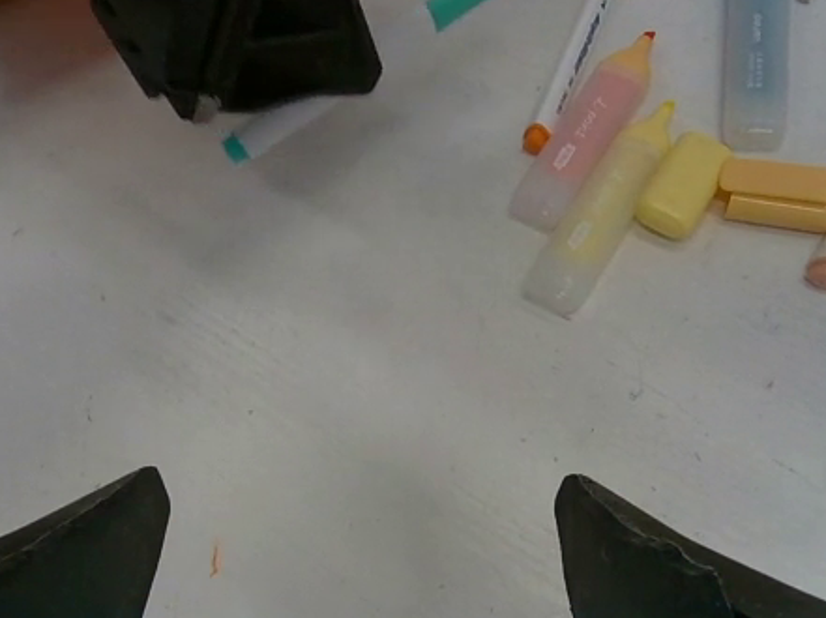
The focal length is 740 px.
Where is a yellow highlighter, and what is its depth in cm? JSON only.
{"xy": [566, 272], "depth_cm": 28.3}
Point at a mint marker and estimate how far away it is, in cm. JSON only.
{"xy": [300, 117], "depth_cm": 26.0}
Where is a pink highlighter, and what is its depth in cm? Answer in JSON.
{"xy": [611, 94], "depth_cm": 30.2}
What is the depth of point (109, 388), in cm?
31.9
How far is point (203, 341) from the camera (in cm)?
31.7
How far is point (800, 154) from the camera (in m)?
0.291
